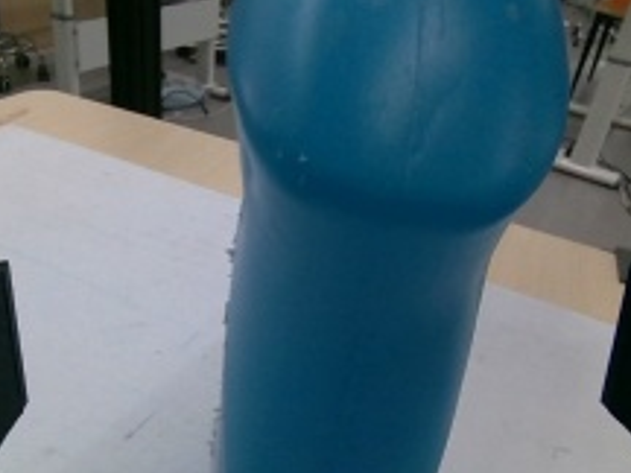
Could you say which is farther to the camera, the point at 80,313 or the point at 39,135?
the point at 39,135

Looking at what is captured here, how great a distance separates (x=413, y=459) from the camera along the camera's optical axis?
0.11 m

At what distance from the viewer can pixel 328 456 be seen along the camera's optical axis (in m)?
0.10

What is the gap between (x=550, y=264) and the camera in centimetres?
37.8

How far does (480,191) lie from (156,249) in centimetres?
26.5

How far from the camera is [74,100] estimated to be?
1.893ft

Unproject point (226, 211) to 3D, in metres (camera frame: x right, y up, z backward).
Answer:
(-0.053, 0.014, -0.373)

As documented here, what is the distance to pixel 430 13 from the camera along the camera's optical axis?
85 mm

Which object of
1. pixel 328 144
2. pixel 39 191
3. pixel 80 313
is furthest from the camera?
pixel 39 191

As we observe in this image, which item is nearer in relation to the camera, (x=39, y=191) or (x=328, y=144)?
(x=328, y=144)

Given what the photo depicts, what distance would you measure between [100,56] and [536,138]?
7.323 feet

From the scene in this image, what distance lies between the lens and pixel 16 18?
2.86m

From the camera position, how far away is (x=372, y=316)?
90 millimetres

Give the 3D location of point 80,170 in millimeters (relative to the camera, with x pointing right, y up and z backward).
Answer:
(-152, 43, -401)

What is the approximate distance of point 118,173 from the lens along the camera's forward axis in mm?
404

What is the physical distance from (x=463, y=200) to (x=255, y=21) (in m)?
0.04

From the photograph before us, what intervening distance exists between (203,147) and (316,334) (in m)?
0.42

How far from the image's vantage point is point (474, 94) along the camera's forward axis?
0.274 ft

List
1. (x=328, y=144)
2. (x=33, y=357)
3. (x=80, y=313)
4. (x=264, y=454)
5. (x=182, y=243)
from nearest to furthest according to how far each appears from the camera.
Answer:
(x=328, y=144), (x=264, y=454), (x=33, y=357), (x=80, y=313), (x=182, y=243)

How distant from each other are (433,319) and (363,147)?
0.093 ft

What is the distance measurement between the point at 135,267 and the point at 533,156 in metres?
0.26

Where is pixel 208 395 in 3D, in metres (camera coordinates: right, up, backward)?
(-0.041, -0.062, -0.240)
